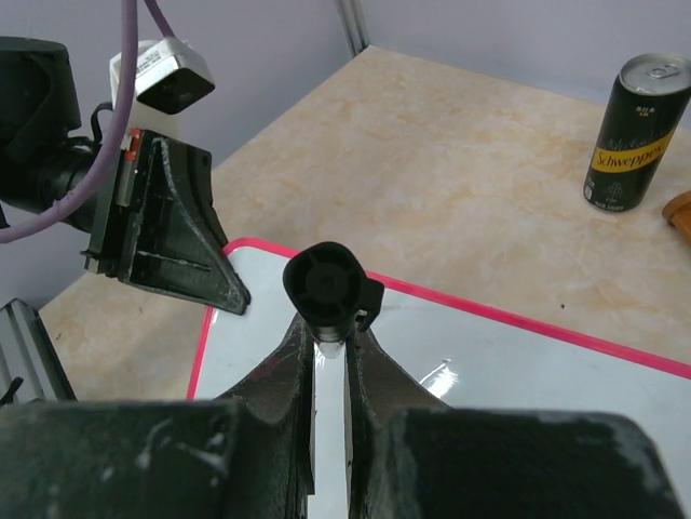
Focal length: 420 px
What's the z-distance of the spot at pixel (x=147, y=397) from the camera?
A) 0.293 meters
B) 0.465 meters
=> B
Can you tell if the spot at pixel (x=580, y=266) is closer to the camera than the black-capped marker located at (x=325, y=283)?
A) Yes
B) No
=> B
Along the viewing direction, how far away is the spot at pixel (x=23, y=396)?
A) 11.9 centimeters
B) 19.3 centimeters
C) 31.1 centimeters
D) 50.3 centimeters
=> D
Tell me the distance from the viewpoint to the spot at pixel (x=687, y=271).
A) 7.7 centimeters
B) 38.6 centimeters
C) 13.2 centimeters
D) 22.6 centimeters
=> B
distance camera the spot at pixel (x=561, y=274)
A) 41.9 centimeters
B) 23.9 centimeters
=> A
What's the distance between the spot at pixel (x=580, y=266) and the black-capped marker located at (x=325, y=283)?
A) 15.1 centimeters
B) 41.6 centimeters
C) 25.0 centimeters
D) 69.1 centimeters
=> B
